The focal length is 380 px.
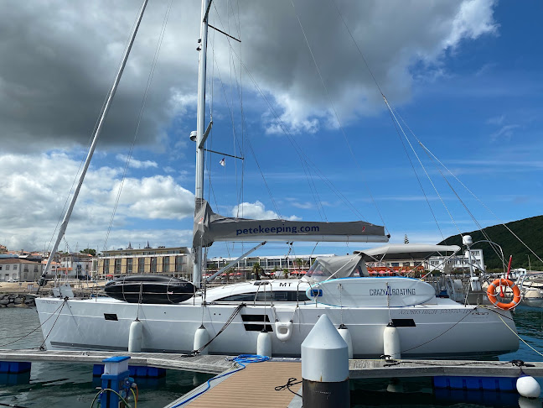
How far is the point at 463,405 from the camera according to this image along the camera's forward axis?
7574 mm

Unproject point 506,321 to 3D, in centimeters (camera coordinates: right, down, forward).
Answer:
(562, 281, 896)

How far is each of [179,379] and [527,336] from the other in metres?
14.1

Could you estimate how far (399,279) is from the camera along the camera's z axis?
937 cm

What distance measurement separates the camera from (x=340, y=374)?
12.1 ft

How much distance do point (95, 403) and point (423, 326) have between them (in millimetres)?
7506

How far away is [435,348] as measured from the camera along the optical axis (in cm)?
916

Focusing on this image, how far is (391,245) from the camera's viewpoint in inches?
440

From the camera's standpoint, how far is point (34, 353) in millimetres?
9492

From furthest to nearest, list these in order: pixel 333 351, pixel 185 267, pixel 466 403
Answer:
pixel 185 267 → pixel 466 403 → pixel 333 351

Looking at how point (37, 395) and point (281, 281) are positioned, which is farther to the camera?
point (281, 281)

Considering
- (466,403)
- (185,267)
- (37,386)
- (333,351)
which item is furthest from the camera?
(185,267)

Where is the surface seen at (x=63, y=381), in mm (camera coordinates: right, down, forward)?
(-5209, 4433, 9383)

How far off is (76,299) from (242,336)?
5.40 m

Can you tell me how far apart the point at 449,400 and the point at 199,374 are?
593 centimetres

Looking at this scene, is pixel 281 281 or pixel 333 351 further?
pixel 281 281

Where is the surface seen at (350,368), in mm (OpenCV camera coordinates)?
(1623, 3375, 7688)

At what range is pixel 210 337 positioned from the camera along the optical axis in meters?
9.65

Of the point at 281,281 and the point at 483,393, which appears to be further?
the point at 281,281

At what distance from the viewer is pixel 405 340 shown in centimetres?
912

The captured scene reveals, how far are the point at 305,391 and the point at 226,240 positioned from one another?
7999 mm

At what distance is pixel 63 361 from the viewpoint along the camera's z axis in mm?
9047

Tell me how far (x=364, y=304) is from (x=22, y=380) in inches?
349
